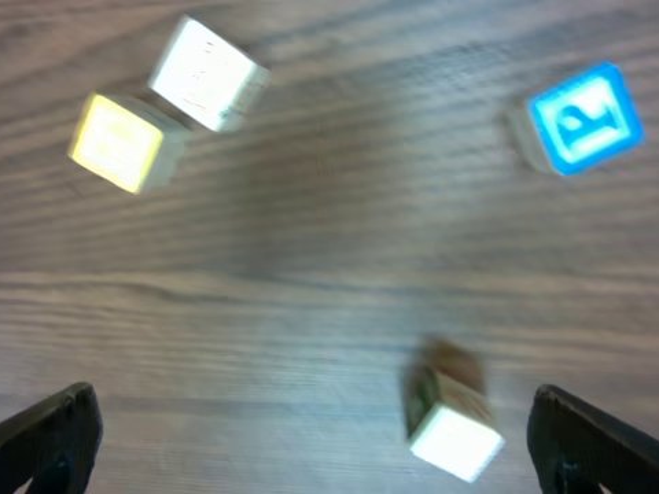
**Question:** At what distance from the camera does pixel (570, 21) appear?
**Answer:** 17.4 centimetres.

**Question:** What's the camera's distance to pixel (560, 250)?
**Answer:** 19.9 centimetres.

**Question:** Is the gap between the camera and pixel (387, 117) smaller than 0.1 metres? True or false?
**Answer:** False.

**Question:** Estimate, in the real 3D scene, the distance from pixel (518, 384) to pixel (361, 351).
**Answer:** 7.7 centimetres.

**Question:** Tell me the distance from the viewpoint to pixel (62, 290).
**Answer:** 22.6 centimetres.

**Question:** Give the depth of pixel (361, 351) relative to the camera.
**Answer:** 22.2 centimetres.

